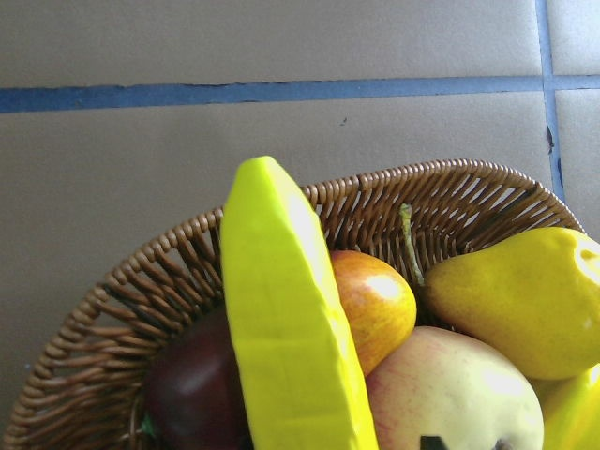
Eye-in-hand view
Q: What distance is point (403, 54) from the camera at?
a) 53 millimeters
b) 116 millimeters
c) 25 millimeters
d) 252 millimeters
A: d) 252 millimeters
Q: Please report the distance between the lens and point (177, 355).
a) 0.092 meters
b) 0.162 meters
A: b) 0.162 meters
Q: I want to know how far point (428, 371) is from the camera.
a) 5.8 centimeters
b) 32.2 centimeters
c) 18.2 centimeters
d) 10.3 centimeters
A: c) 18.2 centimeters
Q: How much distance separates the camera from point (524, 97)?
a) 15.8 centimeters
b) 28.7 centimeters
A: b) 28.7 centimeters
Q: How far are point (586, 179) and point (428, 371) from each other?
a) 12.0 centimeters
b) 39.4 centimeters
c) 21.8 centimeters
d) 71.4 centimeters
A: c) 21.8 centimeters
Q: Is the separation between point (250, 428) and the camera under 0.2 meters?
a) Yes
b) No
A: a) Yes
